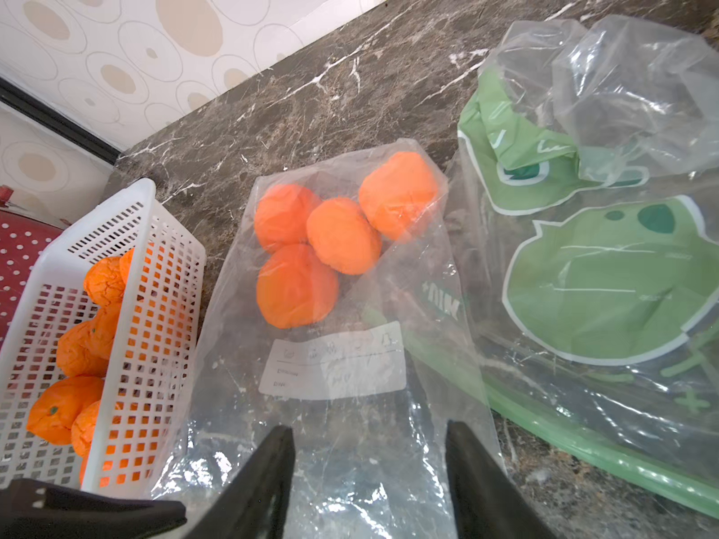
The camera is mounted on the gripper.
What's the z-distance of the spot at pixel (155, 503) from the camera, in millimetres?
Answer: 172 mm
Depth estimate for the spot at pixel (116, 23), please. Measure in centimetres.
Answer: 54.4 cm
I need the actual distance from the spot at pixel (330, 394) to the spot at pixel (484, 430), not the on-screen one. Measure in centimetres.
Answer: 13.3 cm
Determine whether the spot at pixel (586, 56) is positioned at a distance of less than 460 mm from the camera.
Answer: yes
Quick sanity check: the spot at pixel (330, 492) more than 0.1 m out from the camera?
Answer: yes
